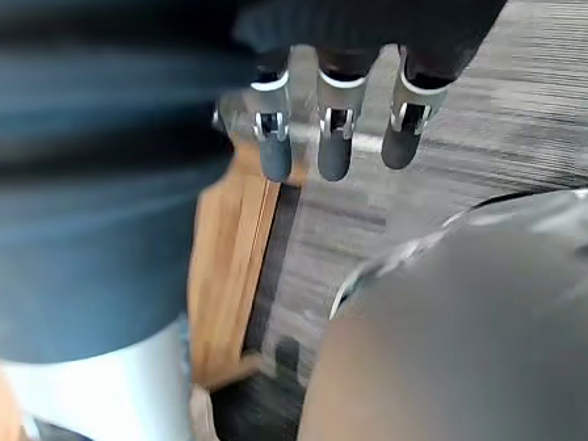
How far off is point <169, 398> from whoever took this picture? Give it in inches. Number only. 2.9
How far off is point <299, 269> from whoever took this picture? Give it in inches. Number only. 34.6
How far off is point <13, 302> from whoever took this picture? Give it in inches. Number only. 2.3
How far off is point <474, 352> from whoever took this picture? Give it in inches. Number only. 4.1
How far off is point <582, 267> from whoever took this picture? Give it in inches. Number only. 4.7
How far off is point <193, 215> from whoever took this picture? Give it in inches. Number only. 2.7
How far would I have to move to get from point <582, 267> to point <474, 352> in a straight line? Give it in inches. Number only. 1.9
What's the distance to point <345, 215> from the camera position? Give it in inches. Number only. 33.3
